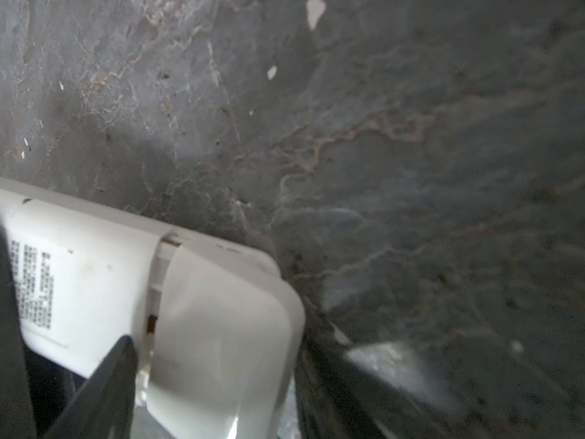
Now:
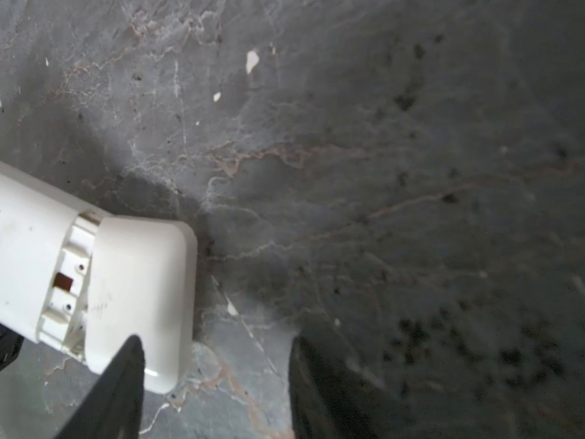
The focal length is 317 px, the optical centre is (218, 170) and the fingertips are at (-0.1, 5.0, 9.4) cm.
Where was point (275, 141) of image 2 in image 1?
[370, 111]
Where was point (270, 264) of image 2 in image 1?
[390, 276]
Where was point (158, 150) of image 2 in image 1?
[206, 156]
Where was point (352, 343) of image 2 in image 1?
[550, 375]
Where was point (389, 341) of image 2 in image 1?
out of view
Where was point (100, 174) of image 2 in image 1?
[143, 196]
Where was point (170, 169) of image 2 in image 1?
[225, 175]
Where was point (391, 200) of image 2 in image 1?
out of view
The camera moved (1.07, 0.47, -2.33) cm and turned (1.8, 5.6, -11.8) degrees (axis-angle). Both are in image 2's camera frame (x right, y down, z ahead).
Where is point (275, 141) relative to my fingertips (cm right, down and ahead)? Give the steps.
In image 1: (370, 111)
Lens distortion: small
Without the rotation = (370, 111) rotated by (-1.8, -5.6, 11.8) degrees = (340, 151)
Disparity in x = 340 - 275 = 65 px
Pixels from centre = 340 - 218 = 122 px
Depth = (focal length * move right - pixels from centre * move ahead) / disparity = (317 * 1.07 - 122 * (-2.33)) / 65 = (339.19 - (-284.26)) / 65 = 623.45 / 65 = 9.6 cm
Right of the camera = (x - centre x) * depth / focal length = (275 - 218) * 9.6 / 317 = 1.7 cm
Down from the camera = (y - centre y) * depth / focal length = (141 - 170) * 9.6 / 317 = -0.9 cm
Offset = (right, down, depth) - fingertips = (1.7, -0.9, 9.6) - (-0.1, 5.0, 9.4) = (1.8, -5.9, 0.2) cm
If I closed now, would that point be between the fingertips? no
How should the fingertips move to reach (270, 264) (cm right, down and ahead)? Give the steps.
In image 1: (390, 276)
Lens distortion: small
Without the rotation = (390, 276) rotated by (-1.8, -5.6, 11.8) degrees = (329, 311)
Disparity in x = 329 - 270 = 59 px
Pixels from centre = 329 - 218 = 111 px
Depth = (focal length * move right - pixels from centre * move ahead) / disparity = (317 * 1.07 - 111 * (-2.33)) / 59 = (339.19 - (-258.63)) / 59 = 597.82 / 59 = 10.1 cm
Right of the camera ~ 1.7 cm
Down from the camera ~ 2.8 cm
Offset = (right, down, depth) - fingertips = (1.7, 2.8, 10.1) - (-0.1, 5.0, 9.4) = (1.8, -2.2, 0.7) cm
If I closed now, would that point be between the fingertips? no
